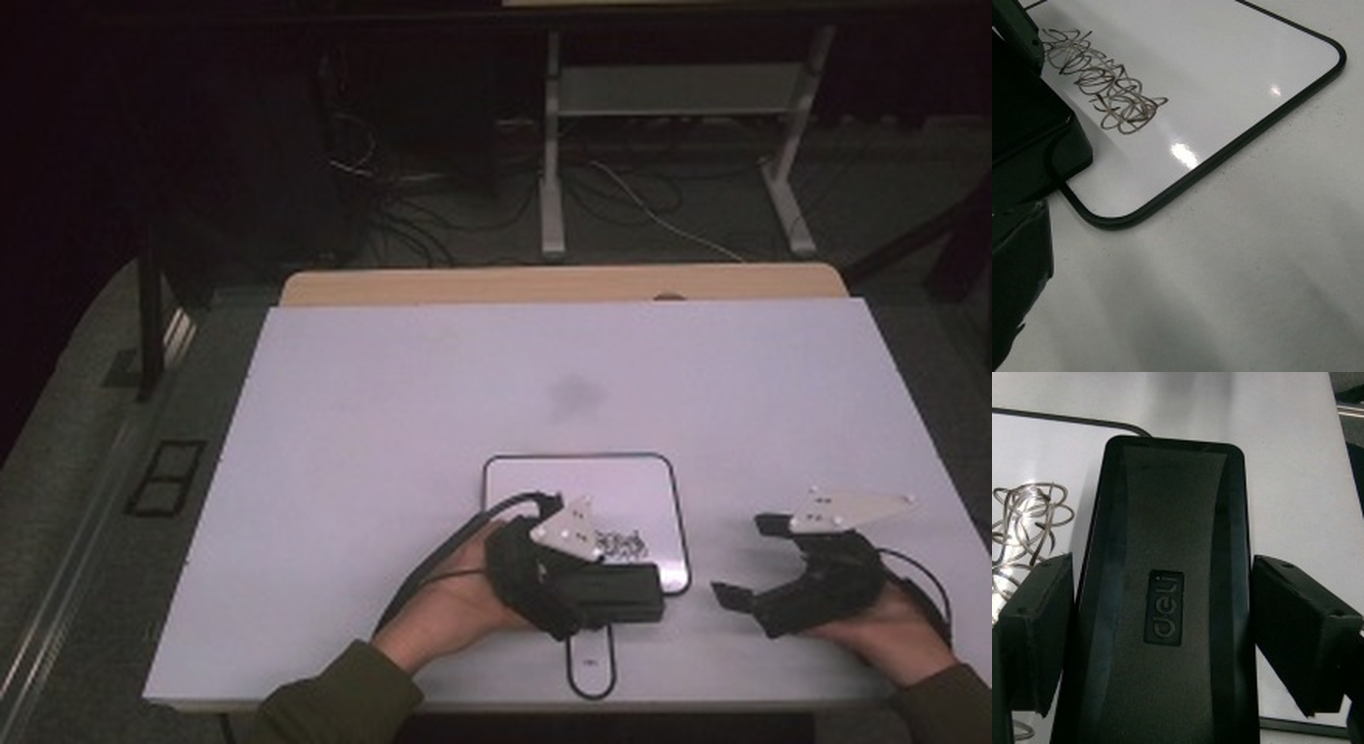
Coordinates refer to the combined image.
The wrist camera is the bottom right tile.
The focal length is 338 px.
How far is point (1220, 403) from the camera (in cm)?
17.9
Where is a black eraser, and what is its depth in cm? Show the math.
Position in the image: (1165, 597)
Edge pixels: (1079, 590), (1248, 590)
Size in pixels = 1248 − 1079 = 169 px
True size ≈ 4.2 cm
Distance from the camera = focal length × true size ÷ size in pixels = 338 × 4.2 ÷ 169 = 8.4 cm
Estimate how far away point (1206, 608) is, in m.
0.08
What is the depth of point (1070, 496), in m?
0.14
